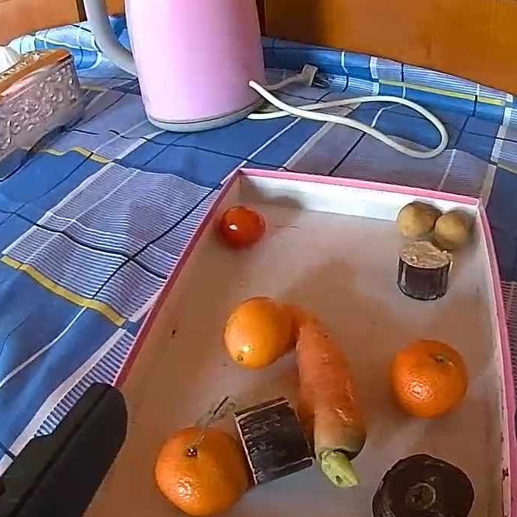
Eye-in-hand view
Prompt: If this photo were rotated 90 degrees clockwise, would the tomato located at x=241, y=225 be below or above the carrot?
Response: above

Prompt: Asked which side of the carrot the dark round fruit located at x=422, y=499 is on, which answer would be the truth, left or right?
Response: right

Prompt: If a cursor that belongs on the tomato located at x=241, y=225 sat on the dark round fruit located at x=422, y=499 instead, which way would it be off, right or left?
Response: right

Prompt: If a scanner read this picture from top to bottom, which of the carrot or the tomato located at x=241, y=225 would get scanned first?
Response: the tomato

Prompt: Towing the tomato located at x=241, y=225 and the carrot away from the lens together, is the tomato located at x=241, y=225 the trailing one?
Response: no

